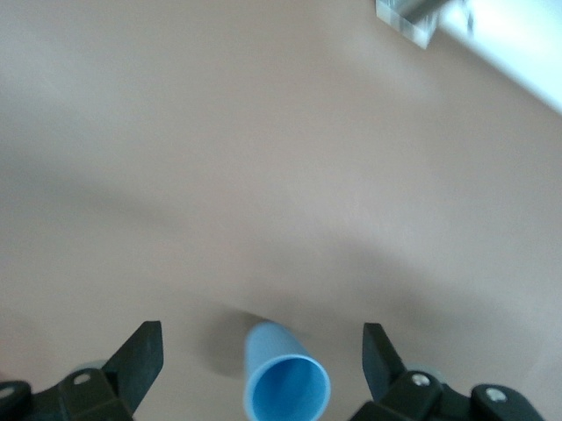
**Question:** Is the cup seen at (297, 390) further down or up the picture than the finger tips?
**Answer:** down

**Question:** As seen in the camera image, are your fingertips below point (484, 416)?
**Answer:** no

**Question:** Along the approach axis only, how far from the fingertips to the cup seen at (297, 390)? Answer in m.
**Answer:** 0.193 m

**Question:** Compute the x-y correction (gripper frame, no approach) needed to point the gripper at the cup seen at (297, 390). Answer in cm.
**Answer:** right by 2.5 cm, down by 14.8 cm

